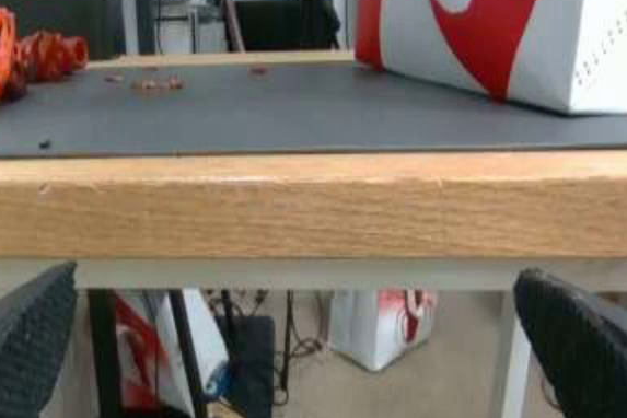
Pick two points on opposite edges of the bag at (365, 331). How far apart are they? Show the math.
Actual span ≈ 34.3 cm
Edge pixels: (329, 331), (431, 331)
Span in pixels = 431 − 329 = 102 px
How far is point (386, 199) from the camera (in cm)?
17.6
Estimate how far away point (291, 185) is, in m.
0.18
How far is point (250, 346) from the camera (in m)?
1.60
